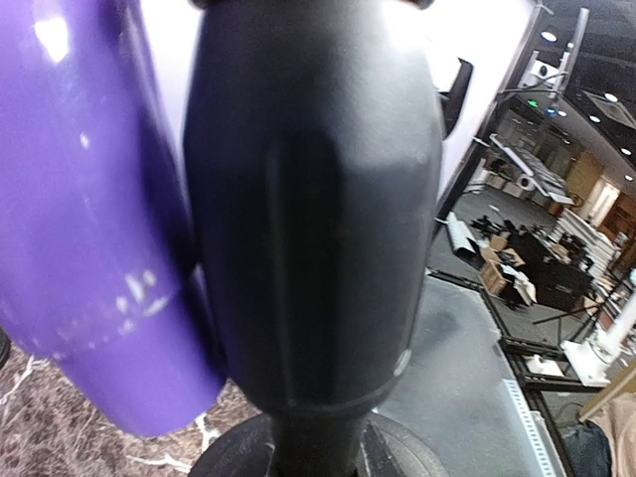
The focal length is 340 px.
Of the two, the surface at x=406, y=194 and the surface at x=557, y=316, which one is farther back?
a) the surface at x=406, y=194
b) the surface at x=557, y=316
b
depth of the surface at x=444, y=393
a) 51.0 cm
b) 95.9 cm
a
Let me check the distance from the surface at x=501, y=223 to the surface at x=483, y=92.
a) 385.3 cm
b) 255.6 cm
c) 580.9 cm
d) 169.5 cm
a
